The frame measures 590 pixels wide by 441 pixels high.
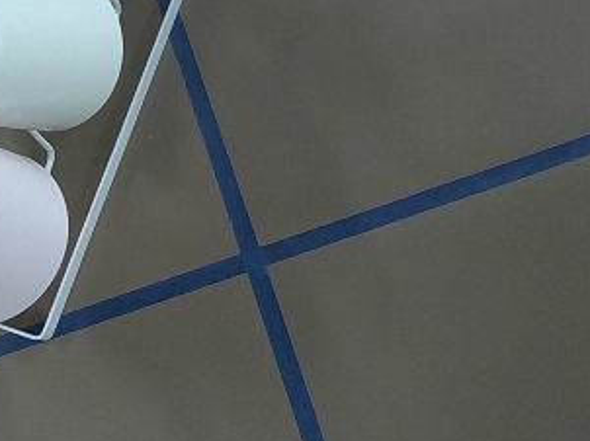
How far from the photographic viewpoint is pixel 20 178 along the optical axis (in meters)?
0.351

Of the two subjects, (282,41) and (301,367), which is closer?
(301,367)

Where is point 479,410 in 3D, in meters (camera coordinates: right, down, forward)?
(0.085, 0.088, 0.442)

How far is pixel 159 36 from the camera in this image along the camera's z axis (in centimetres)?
47.3

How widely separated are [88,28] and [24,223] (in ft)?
0.277

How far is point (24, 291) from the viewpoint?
14.19 inches

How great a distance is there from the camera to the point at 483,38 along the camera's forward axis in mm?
473

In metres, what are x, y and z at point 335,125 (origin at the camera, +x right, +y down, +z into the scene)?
(0.021, -0.049, 0.468)

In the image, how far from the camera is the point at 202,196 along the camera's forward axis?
1.526ft

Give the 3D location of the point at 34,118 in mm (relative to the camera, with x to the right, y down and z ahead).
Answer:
(-106, -41, 361)

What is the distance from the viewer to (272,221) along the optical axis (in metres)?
0.462

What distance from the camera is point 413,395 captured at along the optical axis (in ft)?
1.458

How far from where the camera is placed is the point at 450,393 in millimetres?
444

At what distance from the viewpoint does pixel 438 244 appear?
1.495 ft

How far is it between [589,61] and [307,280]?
18.0cm

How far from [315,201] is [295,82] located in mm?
64

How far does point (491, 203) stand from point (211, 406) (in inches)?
6.65

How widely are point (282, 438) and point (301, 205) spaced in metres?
0.113

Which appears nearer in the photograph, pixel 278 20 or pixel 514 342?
pixel 514 342

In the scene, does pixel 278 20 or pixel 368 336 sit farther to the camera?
pixel 278 20

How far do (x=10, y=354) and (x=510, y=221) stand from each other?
0.844 feet
